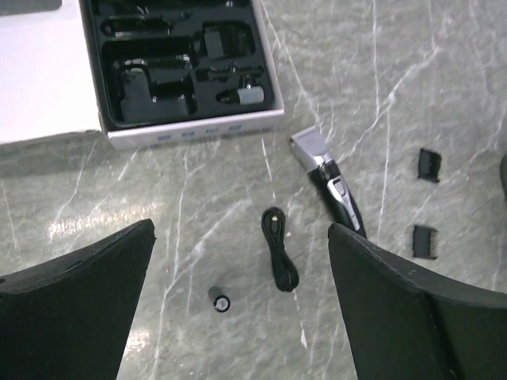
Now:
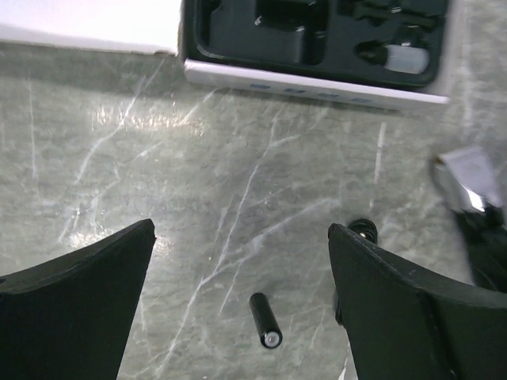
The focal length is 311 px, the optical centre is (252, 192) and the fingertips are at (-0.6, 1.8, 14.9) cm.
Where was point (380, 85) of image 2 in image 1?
[239, 113]
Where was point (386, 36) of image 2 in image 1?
[233, 85]
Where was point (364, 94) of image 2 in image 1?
[231, 121]
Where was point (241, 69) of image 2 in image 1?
[146, 128]
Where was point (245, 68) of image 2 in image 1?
[149, 126]
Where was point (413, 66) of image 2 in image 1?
[258, 97]
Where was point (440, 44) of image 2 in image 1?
[269, 81]
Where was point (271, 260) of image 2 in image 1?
[214, 258]
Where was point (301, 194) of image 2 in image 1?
[221, 203]
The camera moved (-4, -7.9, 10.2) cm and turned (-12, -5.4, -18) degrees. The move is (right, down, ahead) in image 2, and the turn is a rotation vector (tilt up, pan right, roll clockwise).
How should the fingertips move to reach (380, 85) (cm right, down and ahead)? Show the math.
Match in image 1: (239, 113)
Lens distortion: small
Without the rotation = (239, 113) rotated by (12, 5.4, 18) degrees = (306, 44)
Shift in x = 306 - 380 = -74 px
Pixels from centre = 306 - 252 = 54 px
Depth = (focal length · move right - pixels from centre · move ahead) / shift = (311 · (-4) - 54 · 10.2) / (-74) = (-1244 - 550.8) / (-74) = -1794.8 / (-74) = 24.3 cm
Right of the camera ≈ 10.1 cm
Down from the camera ≈ -8.4 cm
Offset = (right, down, depth) - fingertips = (10.1, -8.4, 24.3) - (-0.6, 1.8, 14.9) = (10.7, -10.2, 9.4) cm
Between the fingers? no
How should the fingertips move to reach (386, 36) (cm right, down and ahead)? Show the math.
Match in image 1: (233, 85)
Lens distortion: small
Without the rotation = (233, 85) rotated by (12, 5.4, 18) degrees = (310, 10)
Shift in x = 310 - 386 = -76 px
Pixels from centre = 310 - 252 = 58 px
Depth = (focal length · move right - pixels from centre · move ahead) / shift = (311 · (-4) - 58 · 10.2) / (-76) = (-1244 - 591.6) / (-76) = -1835.6 / (-76) = 24.2 cm
Right of the camera ≈ 10.6 cm
Down from the camera ≈ -12.4 cm
Offset = (right, down, depth) - fingertips = (10.6, -12.4, 24.2) - (-0.6, 1.8, 14.9) = (11.2, -14.2, 9.3) cm
Between the fingers? no
